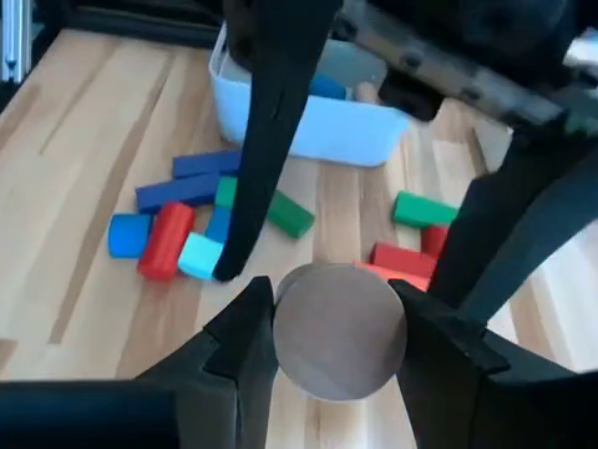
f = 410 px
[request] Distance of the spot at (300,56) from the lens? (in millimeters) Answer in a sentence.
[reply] The camera depth at the spot at (300,56) is 108mm.
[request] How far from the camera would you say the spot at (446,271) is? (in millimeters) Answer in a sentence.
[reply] The distance from the camera to the spot at (446,271) is 135mm.
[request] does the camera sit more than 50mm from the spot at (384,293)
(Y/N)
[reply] Y
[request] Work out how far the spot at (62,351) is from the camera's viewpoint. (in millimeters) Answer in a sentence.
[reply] From where the picture was taken, the spot at (62,351) is about 282mm away.
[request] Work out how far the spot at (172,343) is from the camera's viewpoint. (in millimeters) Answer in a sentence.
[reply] The camera is separated from the spot at (172,343) by 297mm.
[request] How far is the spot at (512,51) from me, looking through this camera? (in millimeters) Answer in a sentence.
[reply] The spot at (512,51) sits 115mm from the camera.
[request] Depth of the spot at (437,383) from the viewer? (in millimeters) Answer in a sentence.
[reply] From the lens, the spot at (437,383) is about 73mm away.
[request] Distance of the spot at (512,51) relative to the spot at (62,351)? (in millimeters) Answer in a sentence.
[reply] The 3D distance between the spot at (62,351) and the spot at (512,51) comes to 316mm.
